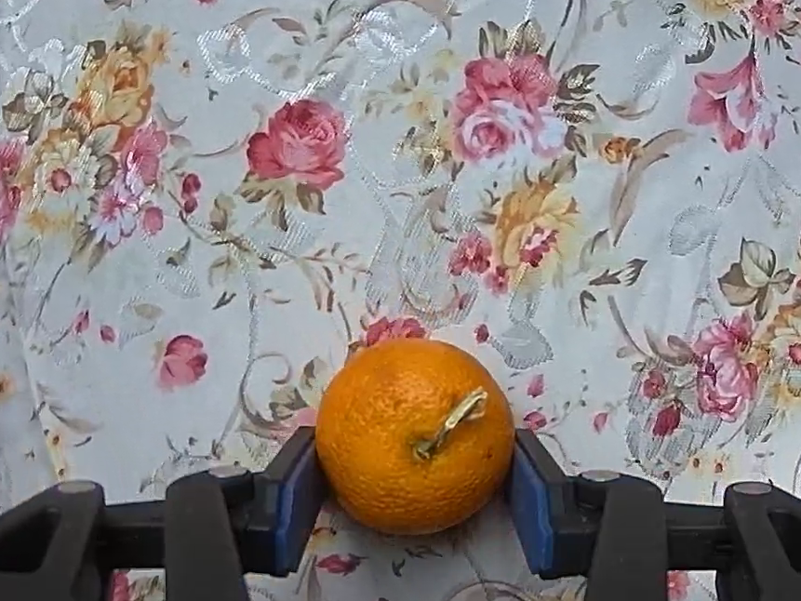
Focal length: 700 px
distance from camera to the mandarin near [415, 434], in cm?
11.9 centimeters
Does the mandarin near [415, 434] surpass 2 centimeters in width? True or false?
true
